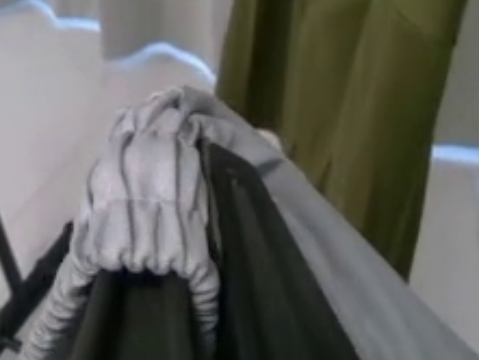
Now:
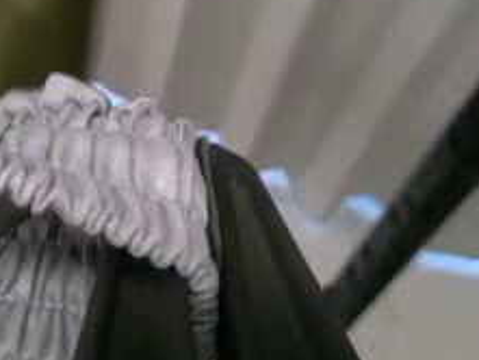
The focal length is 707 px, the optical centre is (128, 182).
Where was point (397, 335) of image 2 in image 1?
out of view
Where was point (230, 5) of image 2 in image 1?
out of view
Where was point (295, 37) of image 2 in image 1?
out of view
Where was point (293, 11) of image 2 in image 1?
out of view
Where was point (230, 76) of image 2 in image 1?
out of view
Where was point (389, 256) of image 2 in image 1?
out of view
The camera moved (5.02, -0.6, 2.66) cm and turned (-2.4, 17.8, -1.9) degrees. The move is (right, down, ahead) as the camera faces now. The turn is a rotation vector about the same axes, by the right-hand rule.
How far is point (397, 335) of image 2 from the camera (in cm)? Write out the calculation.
Match in image 1: out of view, so can't triangulate
Depth ≈ 117.8 cm
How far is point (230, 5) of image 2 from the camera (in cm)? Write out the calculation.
Match in image 1: out of view, so can't triangulate
Depth ≈ 115.3 cm
